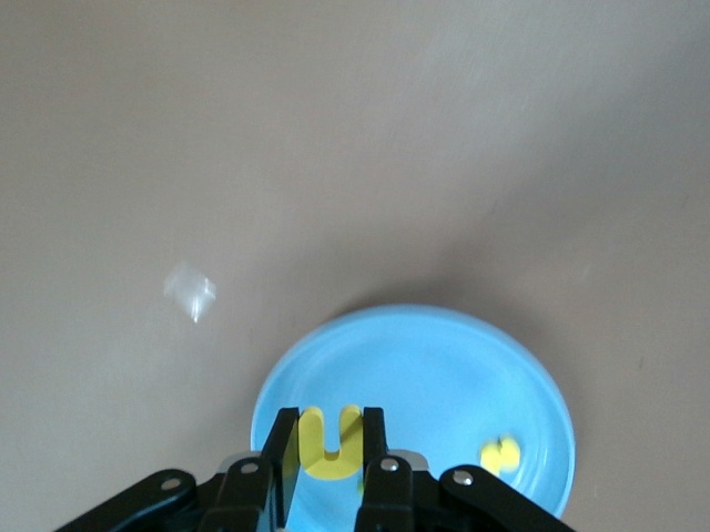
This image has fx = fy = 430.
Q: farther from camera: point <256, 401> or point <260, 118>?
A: Point <256, 401>
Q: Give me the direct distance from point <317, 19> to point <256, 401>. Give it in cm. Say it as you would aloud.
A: Twenty-four centimetres
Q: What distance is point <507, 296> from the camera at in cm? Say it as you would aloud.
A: Twenty-six centimetres
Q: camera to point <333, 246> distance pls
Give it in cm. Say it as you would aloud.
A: Twenty-six centimetres
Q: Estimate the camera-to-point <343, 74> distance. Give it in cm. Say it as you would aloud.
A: Twenty-four centimetres
